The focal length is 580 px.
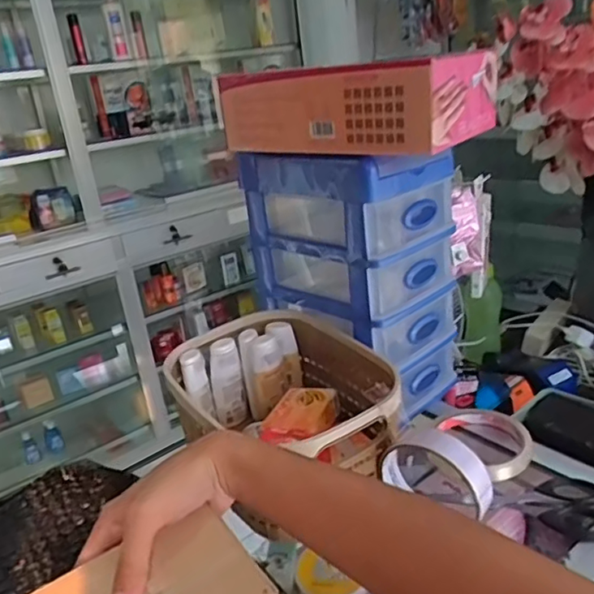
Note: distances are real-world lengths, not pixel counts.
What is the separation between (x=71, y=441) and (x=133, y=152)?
3.500 feet

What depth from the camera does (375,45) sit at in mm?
2539

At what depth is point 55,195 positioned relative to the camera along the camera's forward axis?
179.0 cm

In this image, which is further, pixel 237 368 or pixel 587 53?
pixel 587 53

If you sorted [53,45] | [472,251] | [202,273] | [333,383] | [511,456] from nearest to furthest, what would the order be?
1. [511,456]
2. [333,383]
3. [472,251]
4. [53,45]
5. [202,273]

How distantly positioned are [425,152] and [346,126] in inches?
2.70

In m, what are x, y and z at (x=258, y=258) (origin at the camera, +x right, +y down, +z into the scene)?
(-0.042, -0.042, 0.629)

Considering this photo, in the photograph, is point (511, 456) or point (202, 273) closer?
point (511, 456)

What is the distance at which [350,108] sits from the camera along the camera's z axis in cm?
45.8

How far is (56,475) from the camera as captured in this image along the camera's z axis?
21.69 inches

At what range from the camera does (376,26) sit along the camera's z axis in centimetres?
248.3

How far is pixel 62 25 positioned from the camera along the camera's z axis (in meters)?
1.726

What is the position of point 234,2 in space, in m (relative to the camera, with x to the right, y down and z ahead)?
(-0.220, -1.034, 2.036)

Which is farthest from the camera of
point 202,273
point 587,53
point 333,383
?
point 202,273

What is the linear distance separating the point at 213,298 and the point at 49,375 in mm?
574

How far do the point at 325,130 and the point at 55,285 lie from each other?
136.2 centimetres

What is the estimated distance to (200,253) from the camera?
1924 millimetres

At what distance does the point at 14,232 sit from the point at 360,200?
1.546 meters

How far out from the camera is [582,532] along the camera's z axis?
1.414 ft

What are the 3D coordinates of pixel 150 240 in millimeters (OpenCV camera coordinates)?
(-450, -173, 1783)

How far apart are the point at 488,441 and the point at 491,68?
0.335 meters

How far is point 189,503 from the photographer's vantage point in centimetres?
35.0
